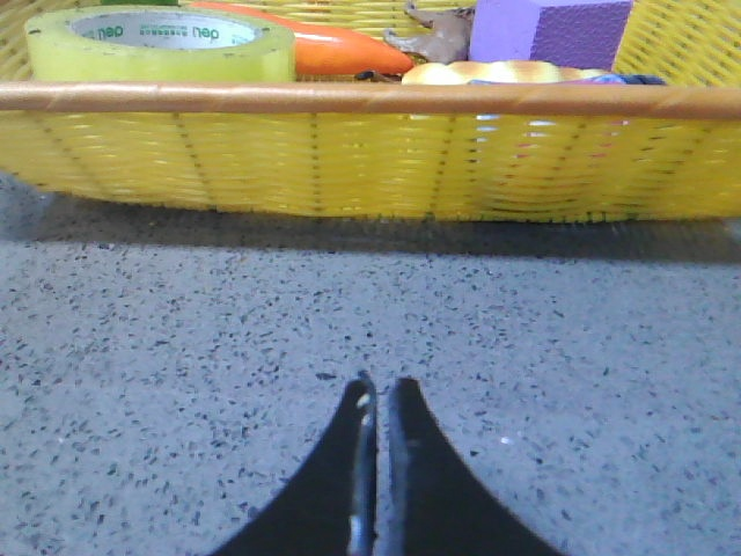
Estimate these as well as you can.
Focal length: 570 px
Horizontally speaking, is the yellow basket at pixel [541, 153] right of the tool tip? Yes.
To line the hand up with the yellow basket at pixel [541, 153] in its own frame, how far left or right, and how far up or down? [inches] right 2.3 / up 1.5
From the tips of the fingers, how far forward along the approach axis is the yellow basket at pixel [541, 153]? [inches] 3.9
